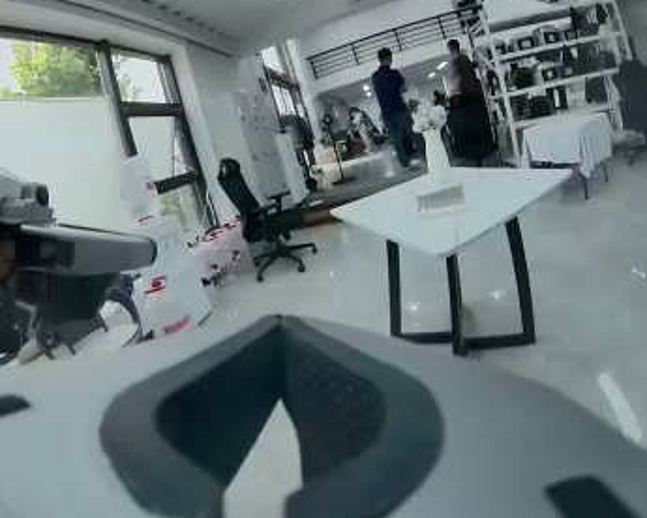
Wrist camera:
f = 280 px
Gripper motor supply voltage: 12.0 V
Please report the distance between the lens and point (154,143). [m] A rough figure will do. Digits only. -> 2.4
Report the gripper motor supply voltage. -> The gripper motor supply voltage is 12.0 V.
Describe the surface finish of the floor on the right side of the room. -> The floor is smooth and glossy, with bright light reflections on it.
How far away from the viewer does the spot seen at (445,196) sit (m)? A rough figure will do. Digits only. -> 0.9
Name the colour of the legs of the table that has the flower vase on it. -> black
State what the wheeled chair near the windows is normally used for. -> sitting on
